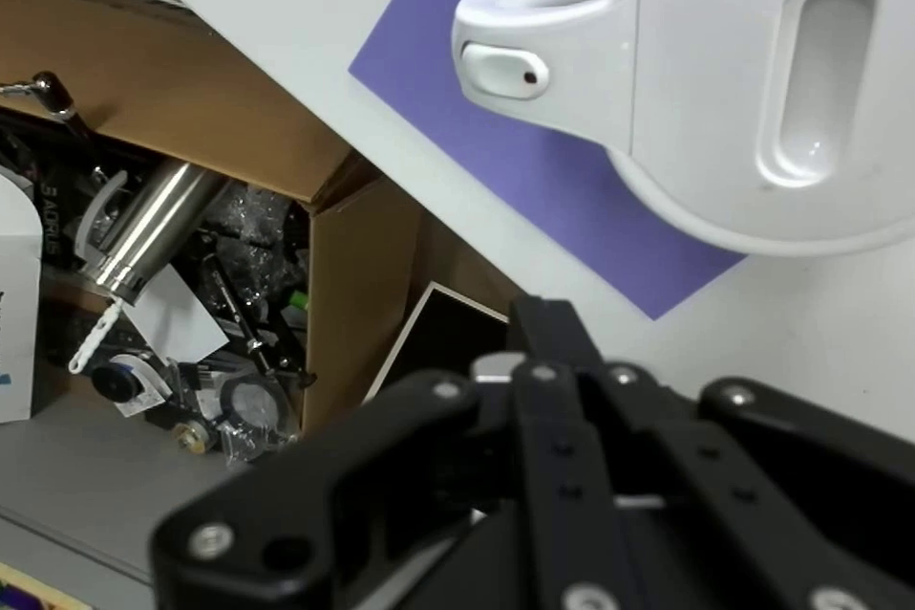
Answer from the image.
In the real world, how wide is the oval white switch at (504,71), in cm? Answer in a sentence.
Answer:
Width-wise, the oval white switch at (504,71) comes in at 1.6 cm.
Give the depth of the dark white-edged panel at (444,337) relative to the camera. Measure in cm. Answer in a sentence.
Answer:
The distance between the lens and the dark white-edged panel at (444,337) is 125.6 cm.
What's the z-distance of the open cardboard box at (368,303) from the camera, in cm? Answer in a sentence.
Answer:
The range from the camera to the open cardboard box at (368,303) is 108.9 cm.
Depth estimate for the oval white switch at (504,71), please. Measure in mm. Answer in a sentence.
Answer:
The oval white switch at (504,71) is at a depth of 231 mm.
